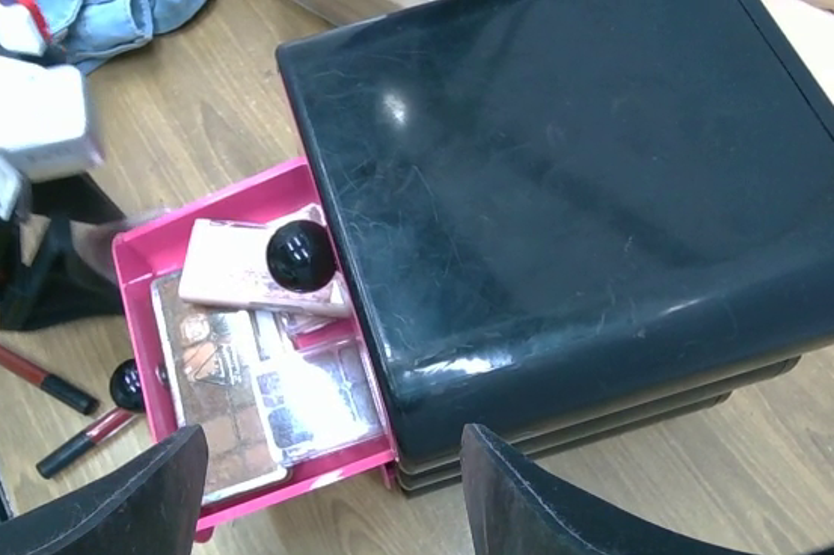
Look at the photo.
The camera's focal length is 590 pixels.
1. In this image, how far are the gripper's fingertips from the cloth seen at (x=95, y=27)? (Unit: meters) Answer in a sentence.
The straight-line distance between the gripper tips and the cloth seen at (x=95, y=27) is 0.449 meters.
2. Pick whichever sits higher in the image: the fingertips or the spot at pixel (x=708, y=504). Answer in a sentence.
In the image, the fingertips appear higher than the spot at pixel (x=708, y=504).
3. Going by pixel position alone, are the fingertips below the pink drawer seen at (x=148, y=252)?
Yes.
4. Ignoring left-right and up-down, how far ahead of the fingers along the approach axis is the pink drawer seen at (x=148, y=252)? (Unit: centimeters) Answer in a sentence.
Measured along the approach axis, the fingertips are short of the pink drawer seen at (x=148, y=252) by 19.0 centimeters.
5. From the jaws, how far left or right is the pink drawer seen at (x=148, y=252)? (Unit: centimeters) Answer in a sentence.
For the fingers to line up with the pink drawer seen at (x=148, y=252), the hand should shift 11.3 centimeters left.
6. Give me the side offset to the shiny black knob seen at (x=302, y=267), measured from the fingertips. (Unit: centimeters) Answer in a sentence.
The side offset from the fingertips to the shiny black knob seen at (x=302, y=267) works out to 1.5 centimeters left.
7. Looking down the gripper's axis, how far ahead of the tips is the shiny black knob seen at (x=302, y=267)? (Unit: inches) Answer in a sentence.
Ignoring sideways offset, the shiny black knob seen at (x=302, y=267) is ahead of the fingertips along the approach axis by 4.1 inches.
